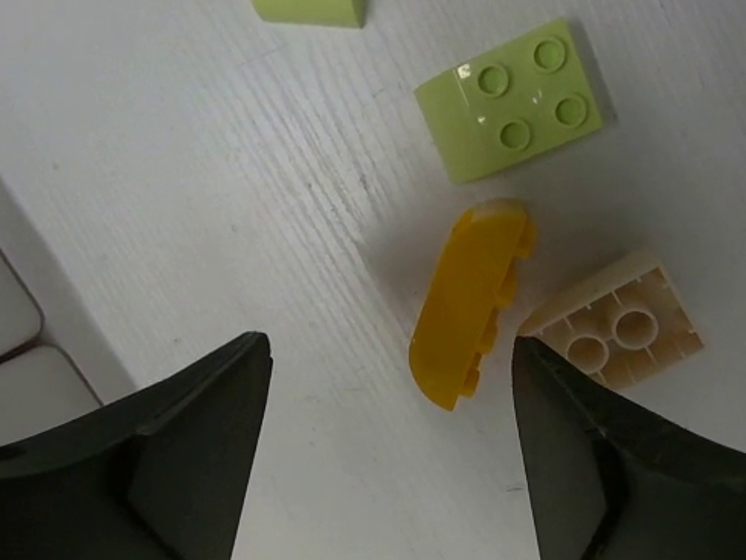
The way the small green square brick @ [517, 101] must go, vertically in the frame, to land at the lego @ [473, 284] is down.
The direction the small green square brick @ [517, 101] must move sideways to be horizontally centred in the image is left.
